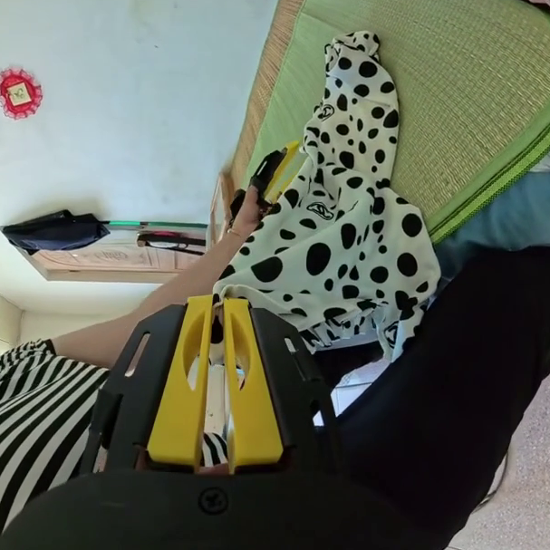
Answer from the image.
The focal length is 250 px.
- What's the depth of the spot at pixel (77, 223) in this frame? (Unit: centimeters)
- I'd say 153.9 cm.
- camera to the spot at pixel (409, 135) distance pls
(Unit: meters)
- Depth: 0.329 m.
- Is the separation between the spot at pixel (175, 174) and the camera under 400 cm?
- yes
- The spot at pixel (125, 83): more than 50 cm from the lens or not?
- yes
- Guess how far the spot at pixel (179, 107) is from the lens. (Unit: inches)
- It's roughly 43.5 in from the lens.
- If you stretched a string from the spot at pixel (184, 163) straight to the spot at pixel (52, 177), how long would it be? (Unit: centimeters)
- Just about 93.1 cm.
